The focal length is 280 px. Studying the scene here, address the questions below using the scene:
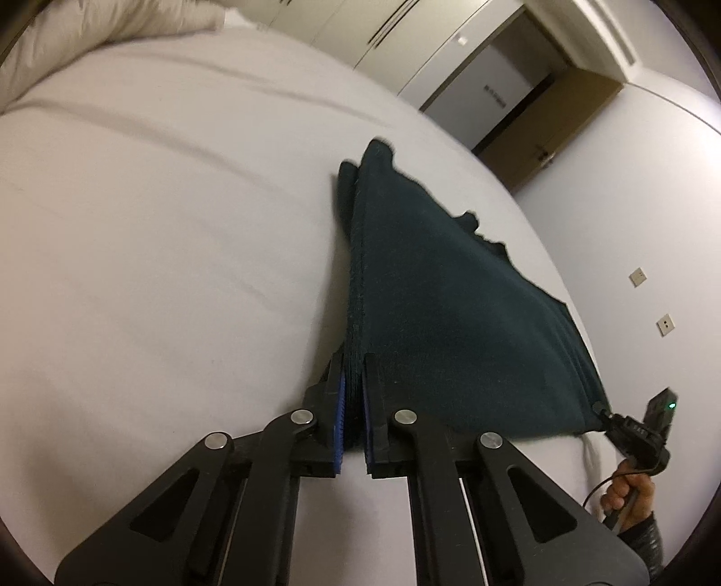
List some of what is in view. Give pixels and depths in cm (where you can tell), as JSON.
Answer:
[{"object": "white bed", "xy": [157, 226]}, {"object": "dark green knitted garment", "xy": [450, 293]}, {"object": "wooden door", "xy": [554, 130], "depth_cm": 159.7}]

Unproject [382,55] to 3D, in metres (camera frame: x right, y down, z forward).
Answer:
(0.221, -1.695, 1.445)

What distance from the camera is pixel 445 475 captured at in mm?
54

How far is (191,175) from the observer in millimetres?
135

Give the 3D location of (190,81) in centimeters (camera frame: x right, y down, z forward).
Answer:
(-16.7, -22.0, 19.0)

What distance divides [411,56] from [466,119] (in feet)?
5.915

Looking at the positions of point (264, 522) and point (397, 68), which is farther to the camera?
point (397, 68)

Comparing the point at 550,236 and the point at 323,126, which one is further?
the point at 550,236

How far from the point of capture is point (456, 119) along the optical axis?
9.176 ft

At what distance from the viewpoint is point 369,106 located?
48.7cm

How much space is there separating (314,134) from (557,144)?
7.891 feet

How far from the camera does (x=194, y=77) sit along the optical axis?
0.198 m

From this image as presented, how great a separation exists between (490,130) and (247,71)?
12.602 feet

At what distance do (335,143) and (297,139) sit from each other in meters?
0.056

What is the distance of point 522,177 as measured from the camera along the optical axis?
1.861 m

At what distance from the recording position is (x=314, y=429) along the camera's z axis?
0.076 metres

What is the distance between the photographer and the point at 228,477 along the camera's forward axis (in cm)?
5.7
